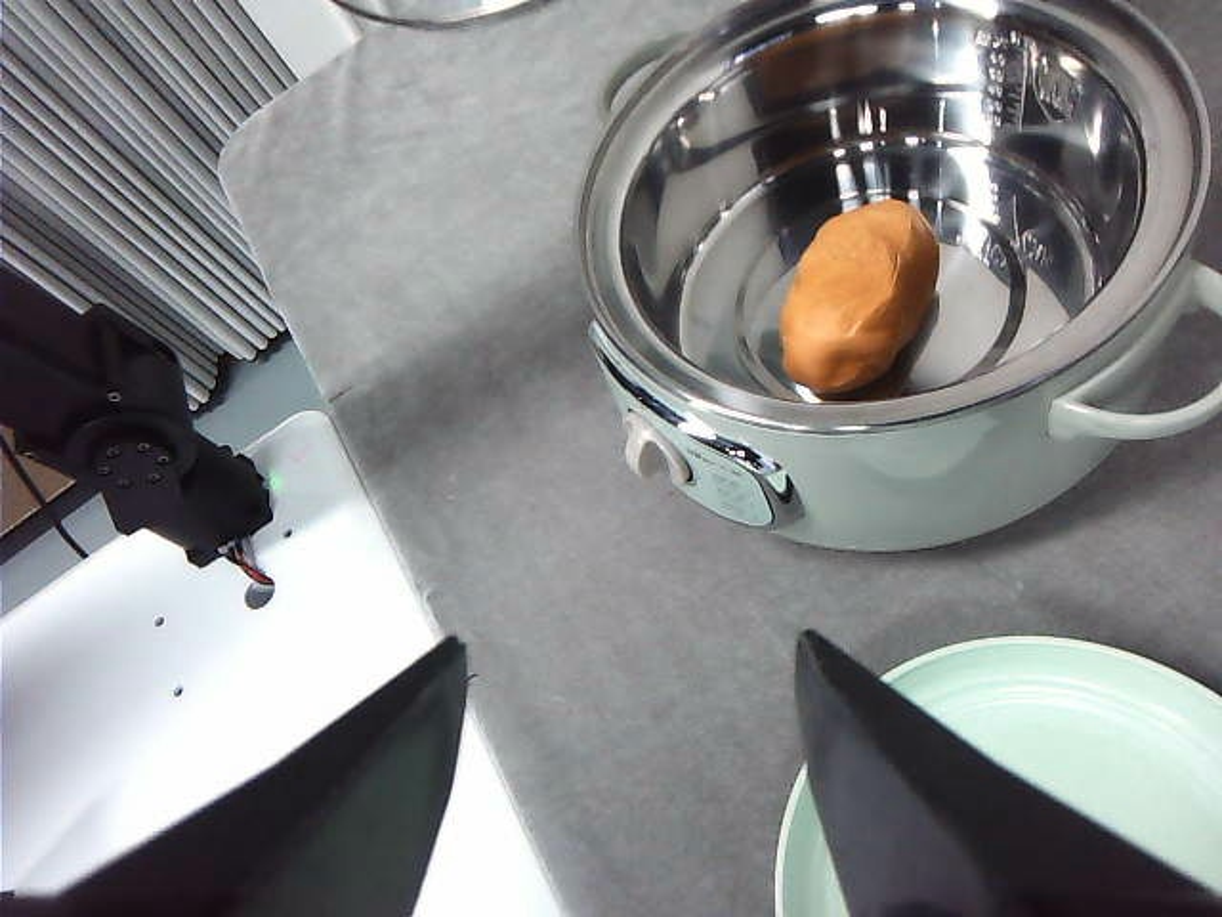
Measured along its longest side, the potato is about 8.9 centimetres.
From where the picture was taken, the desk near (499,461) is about 50.1 centimetres away.
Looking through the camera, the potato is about 35.6 centimetres away.
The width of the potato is 6.0 centimetres.
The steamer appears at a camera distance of 31.5 centimetres.
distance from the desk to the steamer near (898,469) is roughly 25.4 centimetres
